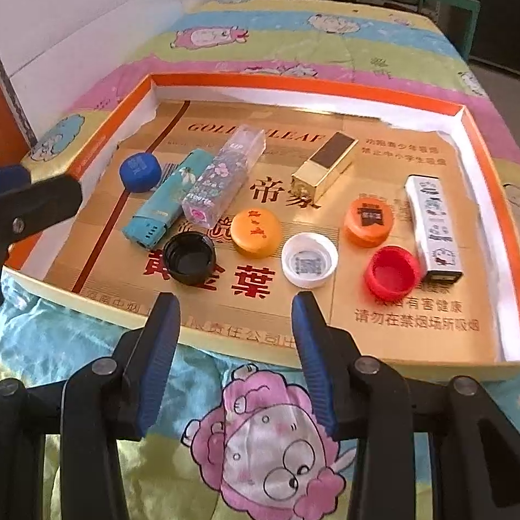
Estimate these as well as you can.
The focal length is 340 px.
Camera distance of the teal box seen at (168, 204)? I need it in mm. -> 209 mm.
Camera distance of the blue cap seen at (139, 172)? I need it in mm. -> 227 mm.
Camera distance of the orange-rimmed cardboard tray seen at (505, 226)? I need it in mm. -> 163 mm.
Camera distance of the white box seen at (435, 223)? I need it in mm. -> 183 mm.
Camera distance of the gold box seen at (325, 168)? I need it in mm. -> 208 mm.
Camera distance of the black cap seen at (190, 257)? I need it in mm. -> 191 mm.
